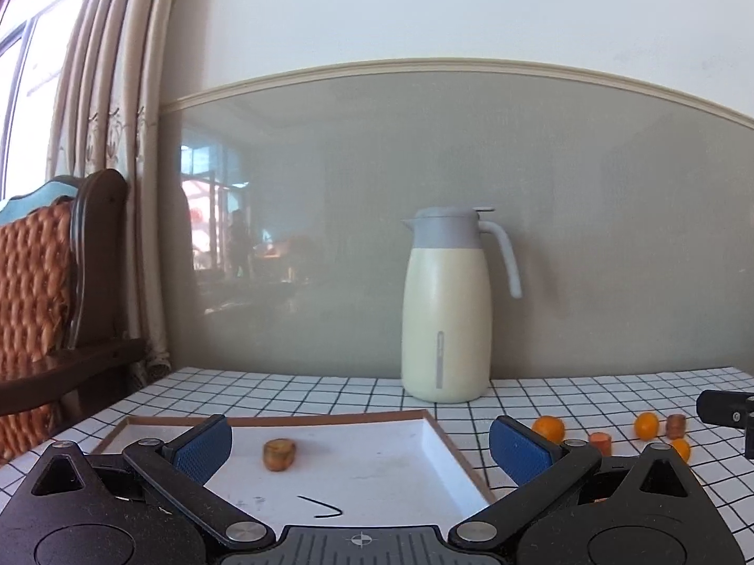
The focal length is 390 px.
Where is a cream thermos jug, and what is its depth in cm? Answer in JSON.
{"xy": [447, 310], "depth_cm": 51.8}
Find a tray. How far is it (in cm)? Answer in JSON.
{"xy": [360, 469], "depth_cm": 36.9}
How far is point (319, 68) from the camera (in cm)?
62.0
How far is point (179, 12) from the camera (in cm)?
65.4
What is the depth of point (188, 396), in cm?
57.2
